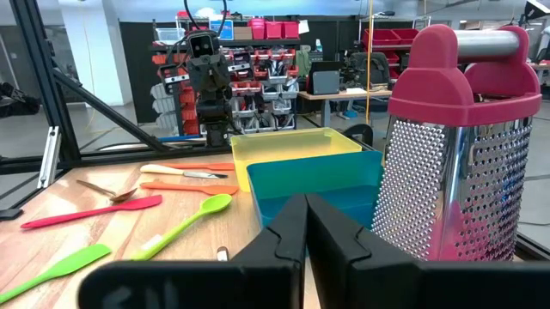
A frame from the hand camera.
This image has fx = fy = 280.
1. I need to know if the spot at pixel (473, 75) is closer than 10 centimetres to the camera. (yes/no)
No
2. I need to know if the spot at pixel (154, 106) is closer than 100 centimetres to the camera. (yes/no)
No
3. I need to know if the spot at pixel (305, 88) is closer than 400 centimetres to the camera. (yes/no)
Yes
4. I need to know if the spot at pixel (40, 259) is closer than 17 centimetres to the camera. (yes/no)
No
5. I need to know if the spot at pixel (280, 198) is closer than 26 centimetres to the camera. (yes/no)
No
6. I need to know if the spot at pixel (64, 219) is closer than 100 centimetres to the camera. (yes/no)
Yes
